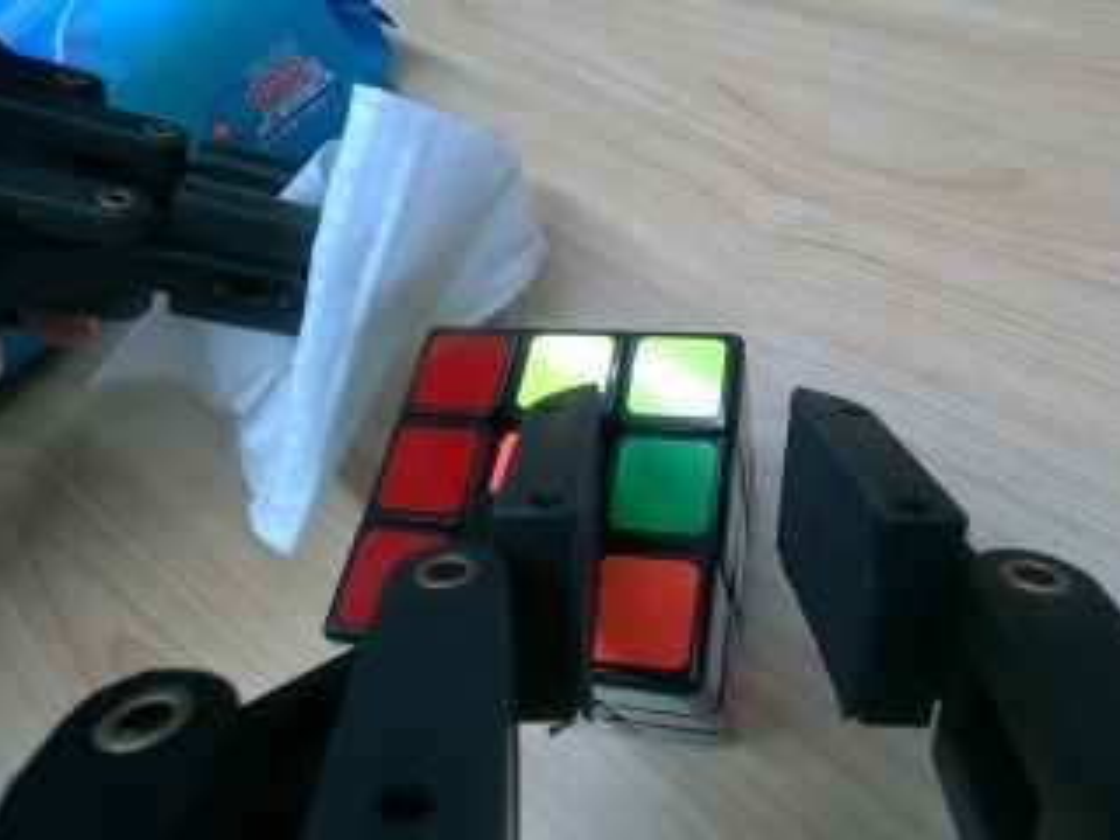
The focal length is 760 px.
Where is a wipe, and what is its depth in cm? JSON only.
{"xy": [432, 243], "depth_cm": 13.8}
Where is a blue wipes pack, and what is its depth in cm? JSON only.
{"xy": [239, 68], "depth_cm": 22.1}
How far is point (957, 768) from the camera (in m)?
0.066
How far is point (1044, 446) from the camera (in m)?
0.159
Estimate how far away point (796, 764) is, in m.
0.139
